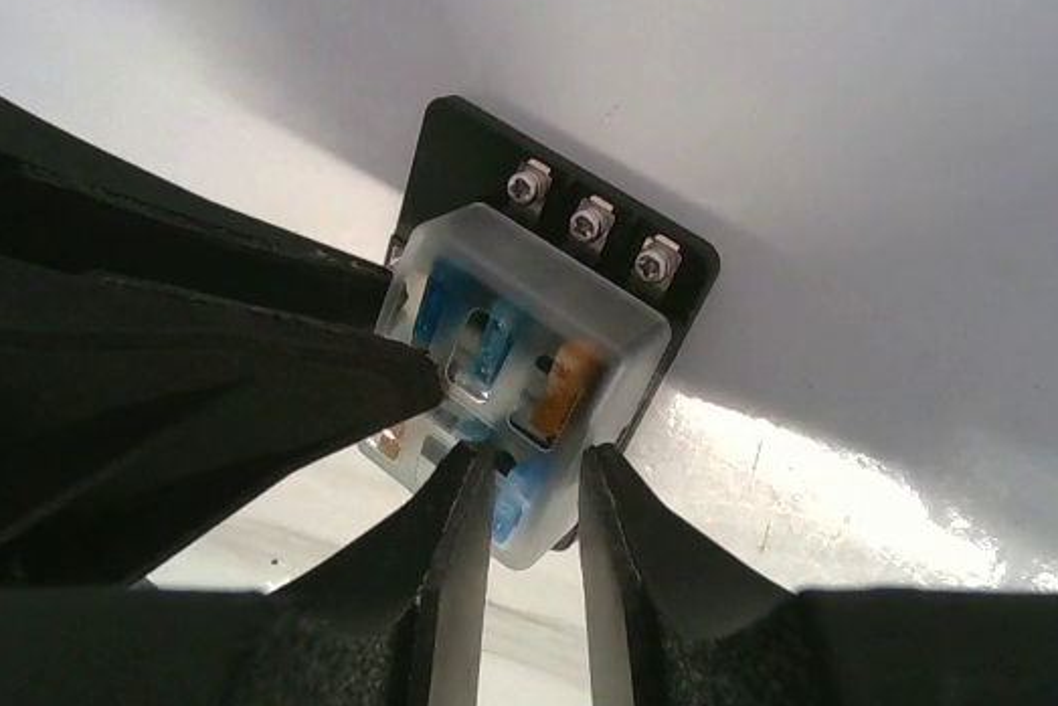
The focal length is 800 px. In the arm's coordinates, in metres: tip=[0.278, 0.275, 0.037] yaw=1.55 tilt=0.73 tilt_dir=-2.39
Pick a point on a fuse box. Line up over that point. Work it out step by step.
Fuse box: at (549, 355)
Going straight down, the gripper lands at: (521, 457)
Gap right in the picture ≈ 0.006 m
Gap up in the picture ≈ 0.021 m
Picture right, in the arm's axes = (cos(yaw), sin(yaw)) = (cos(1.55), sin(1.55)) = (0.021, 1.000)
Picture up, in the arm's axes = (-sin(yaw), cos(yaw)) = (-1.000, 0.021)
Move = gap right · picture right + gap up · picture up = 0.006 · (0.021, 1.000) + 0.021 · (-1.000, 0.021) = (-0.021, 0.006) m
New position = tip + move = (0.278, 0.275) + (-0.021, 0.006) = (0.257, 0.281) m
Distance to move = √((-0.021)² + 0.006²) = 0.022 m
Lined up to begin with (within 0.02 m)? 0.022 ≥ 0.02, so no
